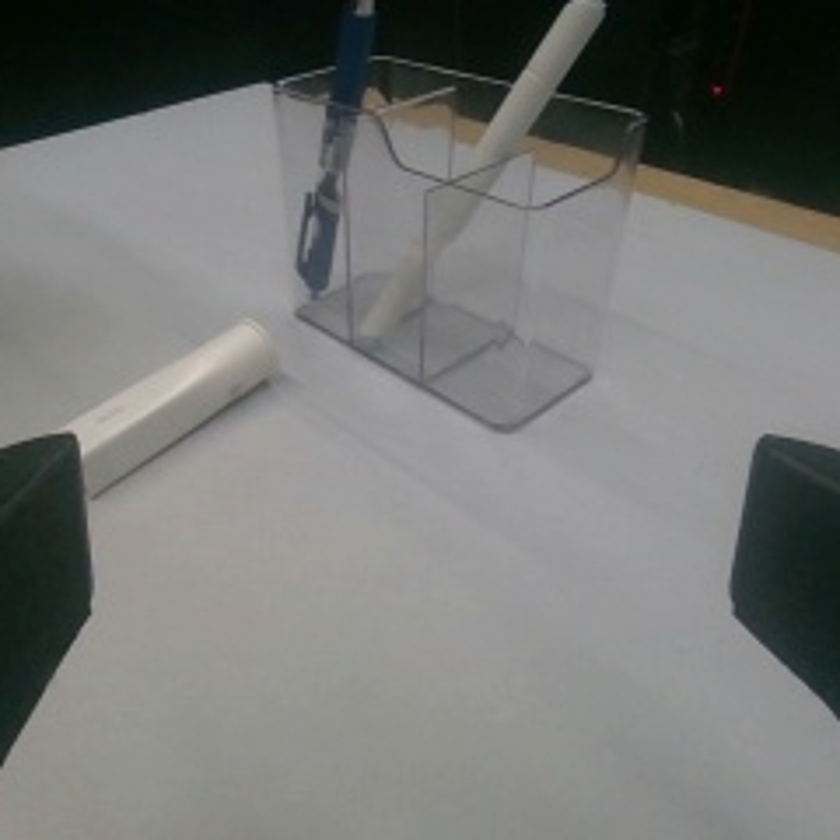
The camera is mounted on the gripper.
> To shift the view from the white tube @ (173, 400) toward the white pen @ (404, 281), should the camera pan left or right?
Right
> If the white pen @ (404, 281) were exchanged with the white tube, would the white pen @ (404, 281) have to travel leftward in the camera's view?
Yes
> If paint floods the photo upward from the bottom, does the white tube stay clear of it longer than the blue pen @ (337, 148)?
No
